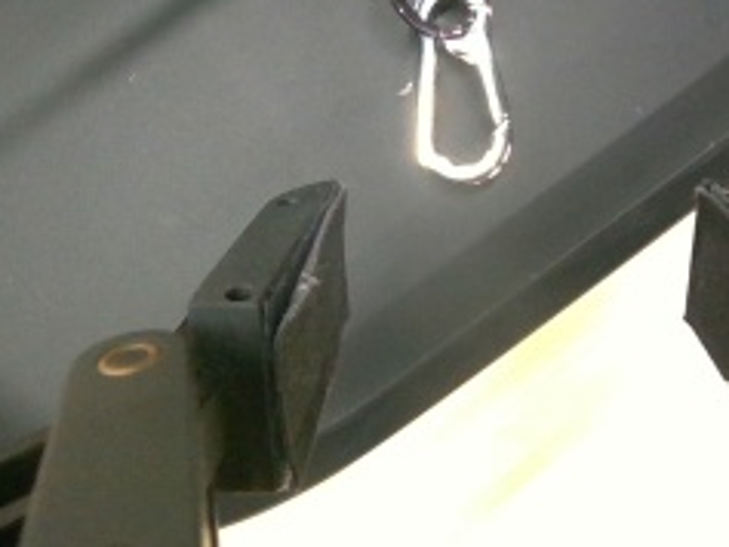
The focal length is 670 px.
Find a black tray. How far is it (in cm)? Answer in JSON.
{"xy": [112, 53], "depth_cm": 15.7}
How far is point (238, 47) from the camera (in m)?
0.160
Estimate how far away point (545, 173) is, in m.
0.166
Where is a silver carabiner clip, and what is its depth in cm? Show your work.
Location: (466, 47)
Edge pixels: (419, 81), (496, 81)
Apparent size = 496 - 419 = 77 px
True size ≈ 1.9 cm
Depth = focal length · true size / apparent size = 670 · 1.9 / 77 = 16.5 cm
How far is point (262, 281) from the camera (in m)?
0.075
